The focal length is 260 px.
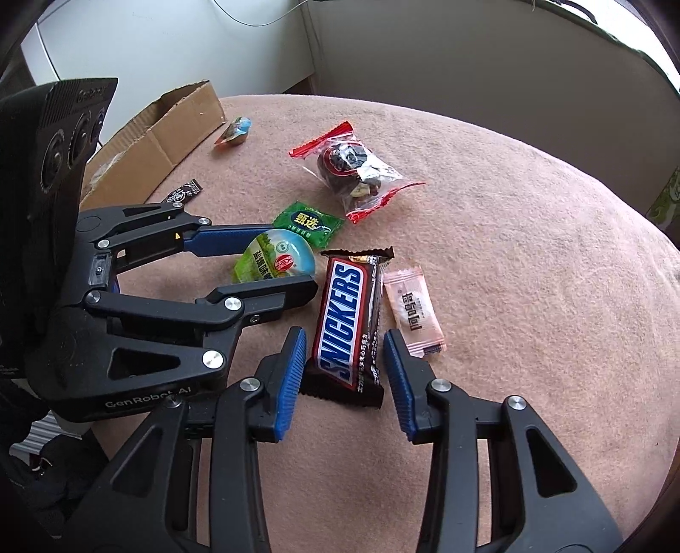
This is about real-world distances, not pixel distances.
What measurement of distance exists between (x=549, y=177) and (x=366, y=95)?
65.9 centimetres

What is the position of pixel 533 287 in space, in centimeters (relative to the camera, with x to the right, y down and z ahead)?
(11.3, 1.1, 12.4)

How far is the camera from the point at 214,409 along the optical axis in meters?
0.067

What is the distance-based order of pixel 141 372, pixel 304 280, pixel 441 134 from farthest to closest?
1. pixel 441 134
2. pixel 304 280
3. pixel 141 372

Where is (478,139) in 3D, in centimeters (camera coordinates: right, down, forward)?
(12.2, -11.5, 19.0)

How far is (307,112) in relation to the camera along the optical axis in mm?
244

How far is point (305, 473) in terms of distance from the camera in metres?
0.096

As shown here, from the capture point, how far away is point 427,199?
165mm

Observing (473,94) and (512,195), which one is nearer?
(512,195)

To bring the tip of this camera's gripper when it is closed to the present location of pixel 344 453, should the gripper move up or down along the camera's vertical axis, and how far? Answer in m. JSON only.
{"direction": "down", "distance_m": 0.049}

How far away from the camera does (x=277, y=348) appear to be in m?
0.130

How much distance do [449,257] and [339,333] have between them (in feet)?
0.258

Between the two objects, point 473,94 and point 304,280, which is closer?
point 304,280

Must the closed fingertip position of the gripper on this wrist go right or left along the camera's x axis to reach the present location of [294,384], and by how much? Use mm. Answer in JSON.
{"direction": "left", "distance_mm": 19}

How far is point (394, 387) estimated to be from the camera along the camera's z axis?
0.090m

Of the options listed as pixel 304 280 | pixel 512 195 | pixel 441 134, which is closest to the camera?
pixel 304 280

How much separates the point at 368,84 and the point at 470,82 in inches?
11.44

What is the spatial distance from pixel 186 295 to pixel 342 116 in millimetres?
215

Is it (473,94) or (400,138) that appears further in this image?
(473,94)

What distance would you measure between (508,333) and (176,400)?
150 mm

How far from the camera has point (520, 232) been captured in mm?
142

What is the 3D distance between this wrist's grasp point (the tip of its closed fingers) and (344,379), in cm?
2.5

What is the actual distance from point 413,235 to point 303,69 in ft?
2.453

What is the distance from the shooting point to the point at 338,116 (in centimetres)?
23.2

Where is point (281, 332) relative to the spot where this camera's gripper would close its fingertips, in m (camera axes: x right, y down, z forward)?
(-0.033, -0.003, 0.005)

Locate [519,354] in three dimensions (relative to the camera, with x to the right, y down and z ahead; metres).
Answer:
(0.093, 0.045, 0.109)

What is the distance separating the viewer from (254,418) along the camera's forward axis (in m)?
0.065
